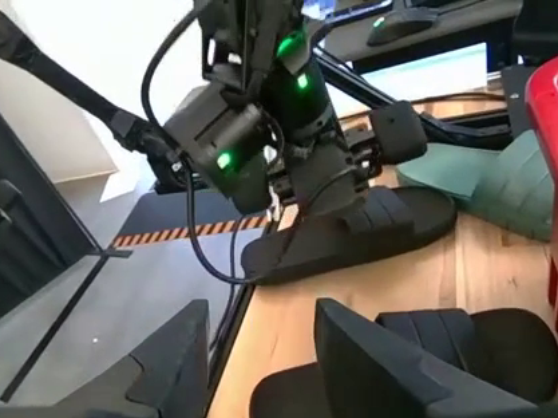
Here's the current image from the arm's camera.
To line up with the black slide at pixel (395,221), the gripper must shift right.
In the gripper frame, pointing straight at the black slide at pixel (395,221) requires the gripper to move down.
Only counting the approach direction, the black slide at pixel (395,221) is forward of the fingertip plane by 14.6 inches.
